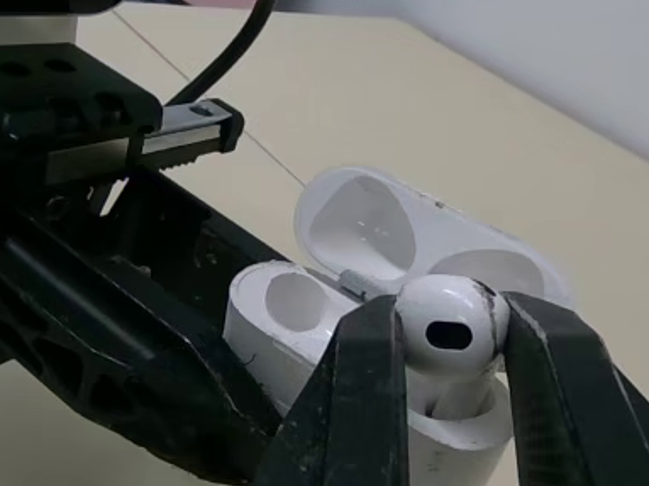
The range from the camera to the spot at x=414, y=403 is 3.8 in.
Between the white earbud at pixel x=449, y=320 and the spot at x=588, y=444, the one that lies farther from the camera is the white earbud at pixel x=449, y=320.
Measured from the camera, the spot at x=343, y=280 is 5.0 in away.
In this image, the depth of the spot at x=51, y=44 is roughly 5.7 in.
